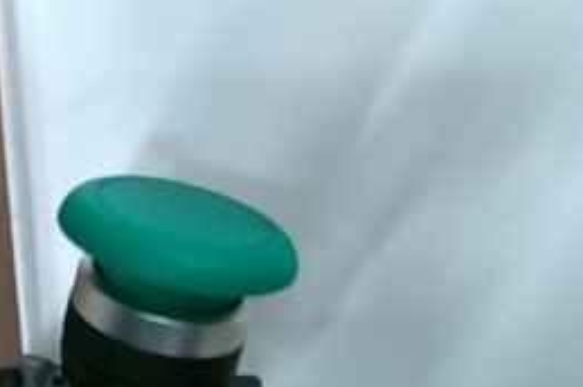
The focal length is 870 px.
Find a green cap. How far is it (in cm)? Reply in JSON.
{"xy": [178, 250], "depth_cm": 13.1}
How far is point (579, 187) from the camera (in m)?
0.187
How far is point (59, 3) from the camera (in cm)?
19.3
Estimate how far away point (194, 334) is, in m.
0.130
